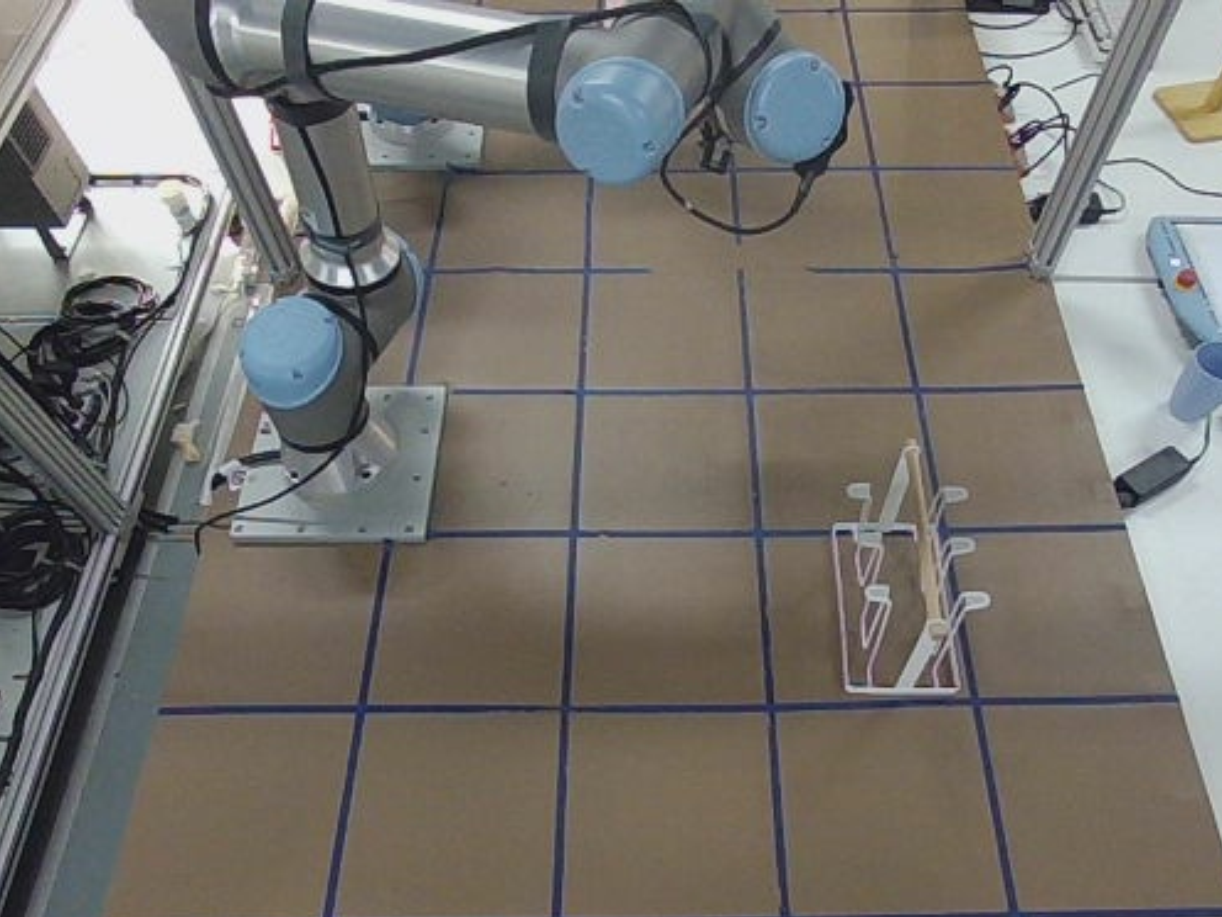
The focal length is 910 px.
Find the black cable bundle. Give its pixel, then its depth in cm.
(28, 555), 198.8 cm
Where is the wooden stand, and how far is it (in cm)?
(1210, 109), 172.0 cm
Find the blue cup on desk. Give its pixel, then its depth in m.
(1210, 370), 1.299 m
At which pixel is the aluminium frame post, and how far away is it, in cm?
(1122, 87), 114.0 cm
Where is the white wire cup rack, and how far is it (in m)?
(900, 615), 1.117 m
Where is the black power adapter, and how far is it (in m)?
(1132, 484), 1.277 m
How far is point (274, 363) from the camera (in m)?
1.02
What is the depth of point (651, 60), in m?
0.59
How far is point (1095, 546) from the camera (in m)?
1.16
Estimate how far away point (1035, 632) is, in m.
1.11
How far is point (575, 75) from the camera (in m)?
0.60
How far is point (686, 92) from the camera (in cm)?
60.6
